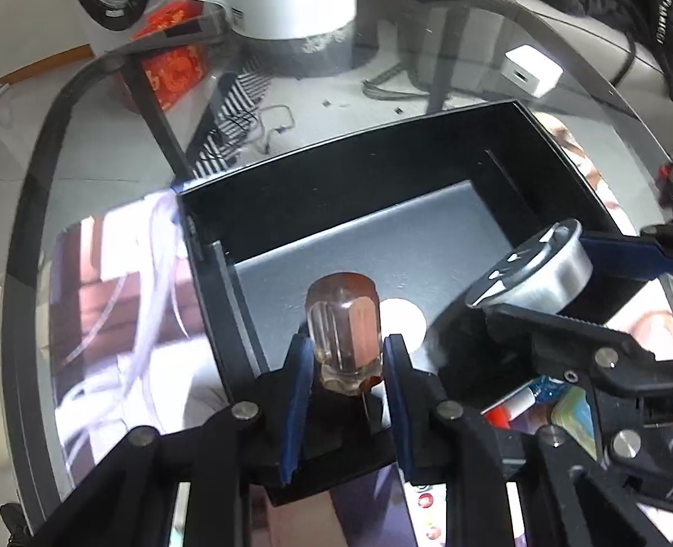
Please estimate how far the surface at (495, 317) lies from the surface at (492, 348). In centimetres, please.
It's about 6.0cm.
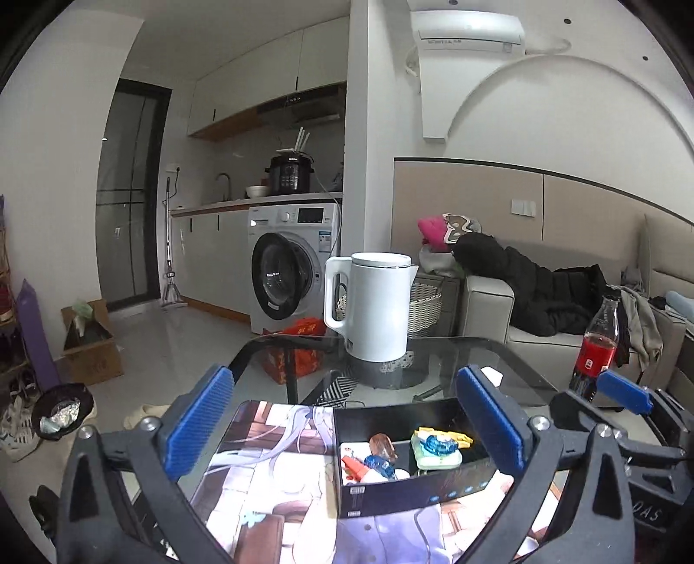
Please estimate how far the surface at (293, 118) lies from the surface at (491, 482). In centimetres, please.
It's about 234.1cm.
